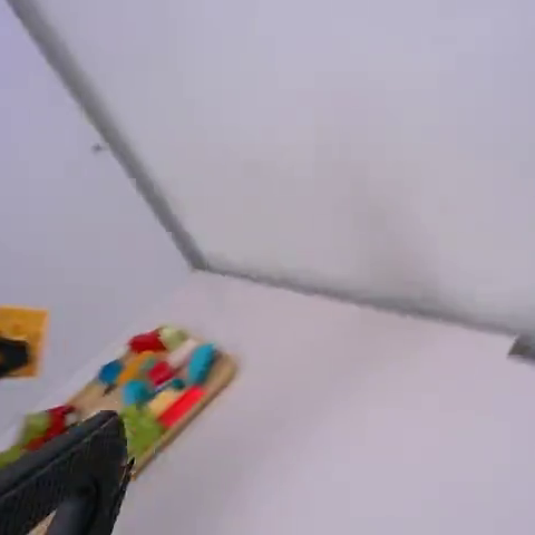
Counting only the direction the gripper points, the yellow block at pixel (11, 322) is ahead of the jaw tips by nineteen centimetres.
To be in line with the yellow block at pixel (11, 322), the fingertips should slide twenty-three centimetres to the left.
